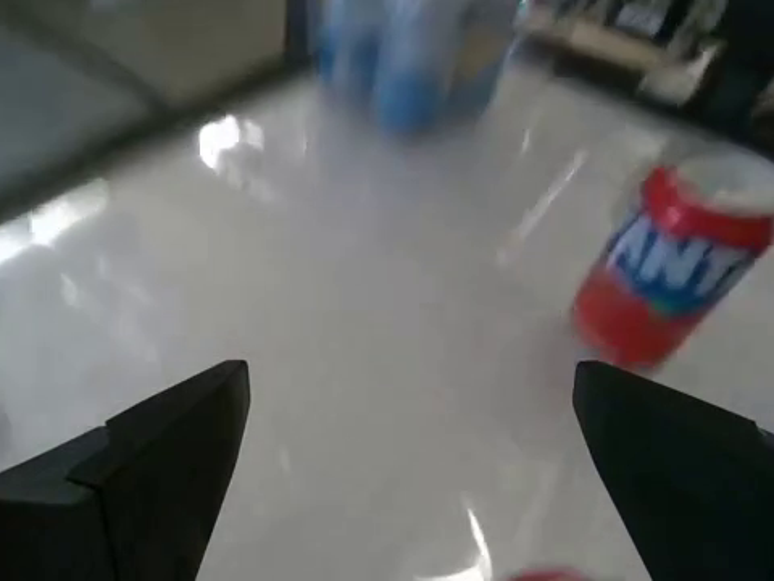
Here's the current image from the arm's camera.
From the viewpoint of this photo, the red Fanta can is twenty-four centimetres away.
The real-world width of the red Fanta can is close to six centimetres.
